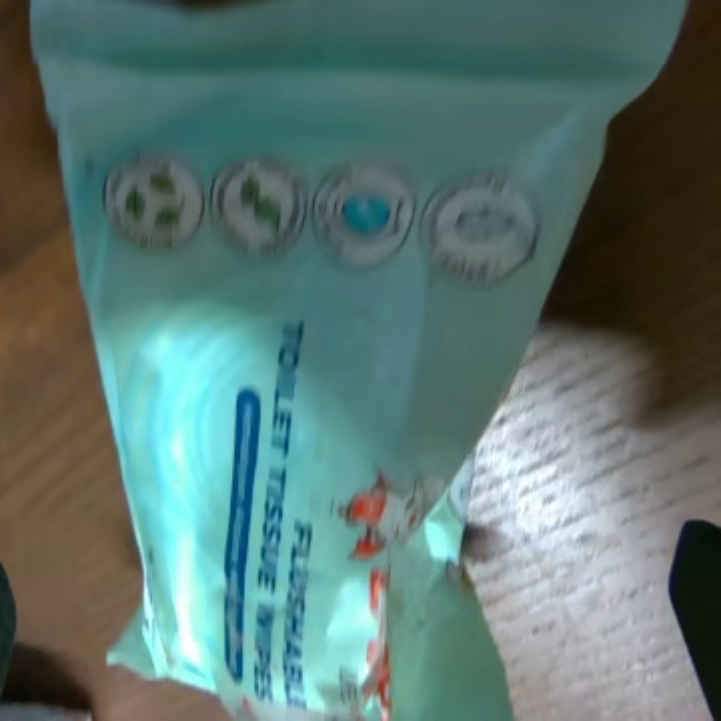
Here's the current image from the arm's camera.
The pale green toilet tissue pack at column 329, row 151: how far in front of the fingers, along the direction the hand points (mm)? Approx. 13mm.
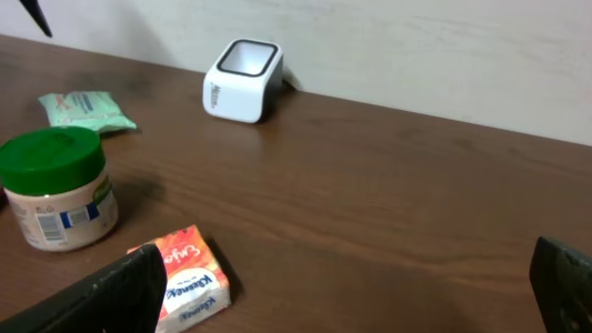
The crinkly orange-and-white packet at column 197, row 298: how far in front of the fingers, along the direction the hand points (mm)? Approx. 99mm.
